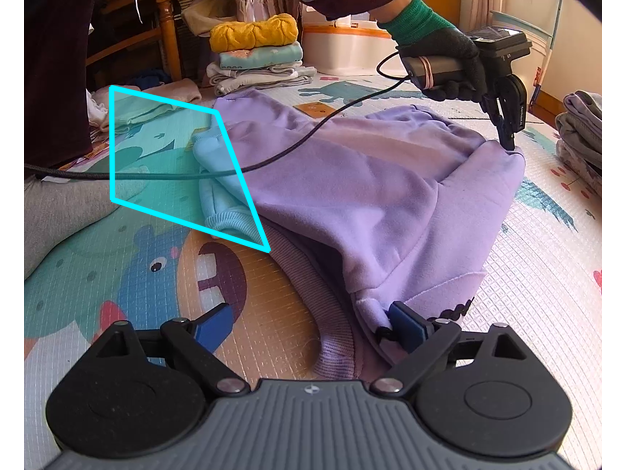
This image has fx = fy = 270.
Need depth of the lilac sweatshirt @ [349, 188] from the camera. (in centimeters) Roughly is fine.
roughly 24 cm
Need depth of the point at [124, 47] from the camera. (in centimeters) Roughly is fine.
roughly 50 cm
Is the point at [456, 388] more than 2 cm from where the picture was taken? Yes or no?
yes
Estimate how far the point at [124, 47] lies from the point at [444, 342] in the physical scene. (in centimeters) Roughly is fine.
roughly 97 cm
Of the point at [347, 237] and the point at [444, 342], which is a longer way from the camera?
the point at [347, 237]
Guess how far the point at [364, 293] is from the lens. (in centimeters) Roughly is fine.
roughly 16 cm
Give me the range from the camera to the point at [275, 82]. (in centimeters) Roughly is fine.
roughly 57 cm
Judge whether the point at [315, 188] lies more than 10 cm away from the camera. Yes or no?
yes
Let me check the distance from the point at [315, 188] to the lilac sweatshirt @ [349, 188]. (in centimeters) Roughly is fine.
roughly 3 cm
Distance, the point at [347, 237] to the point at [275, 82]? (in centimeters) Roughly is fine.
roughly 56 cm
